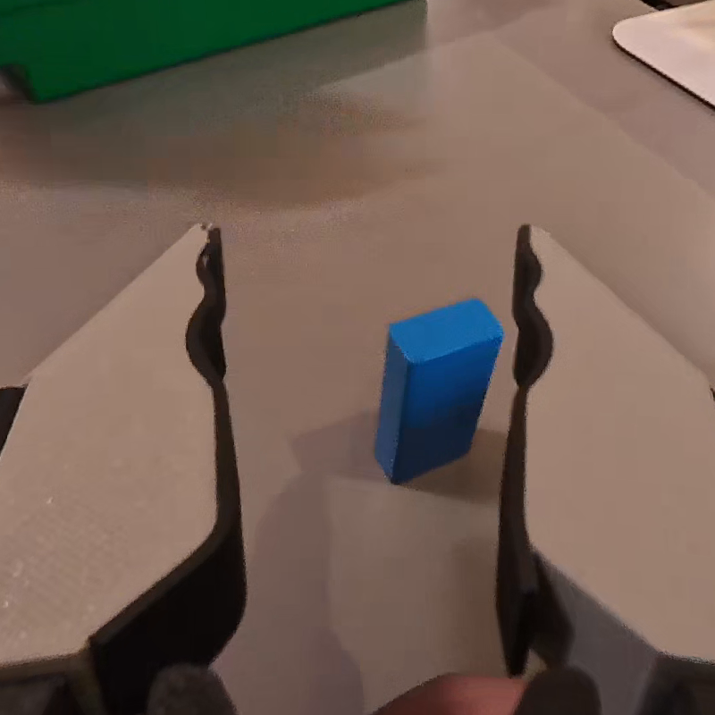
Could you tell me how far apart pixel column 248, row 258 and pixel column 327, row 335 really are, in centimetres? 5.3 cm or so.
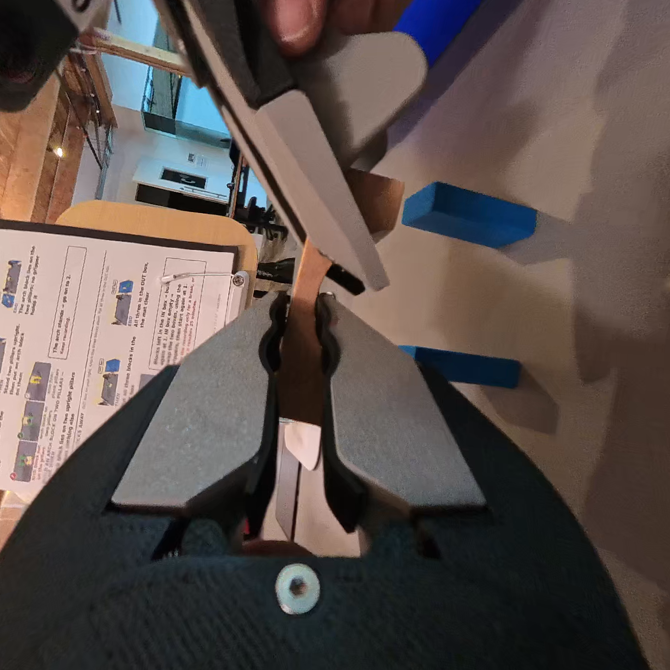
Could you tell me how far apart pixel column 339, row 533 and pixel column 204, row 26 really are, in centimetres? 39.0 cm or so.
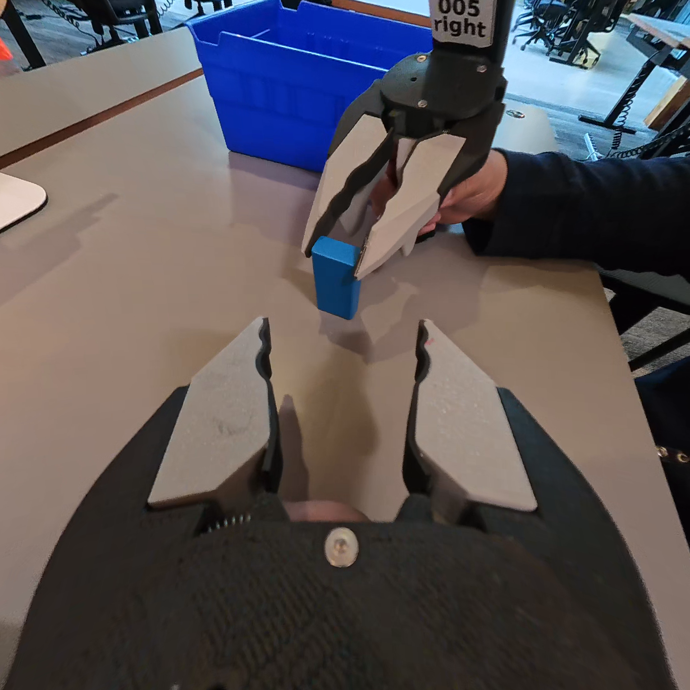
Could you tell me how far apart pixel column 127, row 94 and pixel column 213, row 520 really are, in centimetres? 57.1 cm or so.
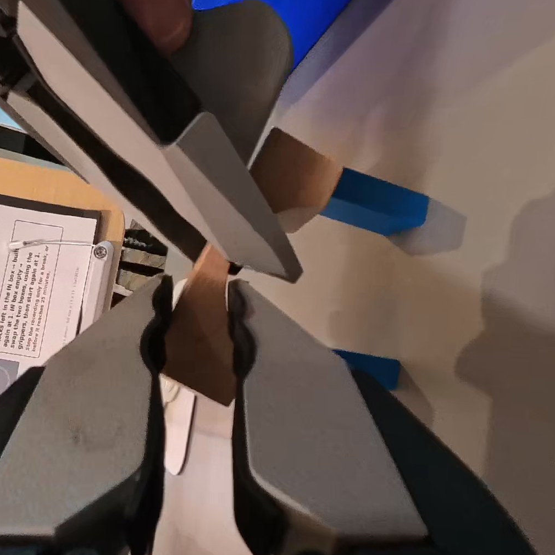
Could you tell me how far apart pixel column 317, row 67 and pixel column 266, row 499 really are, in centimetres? 36.0 cm or so.
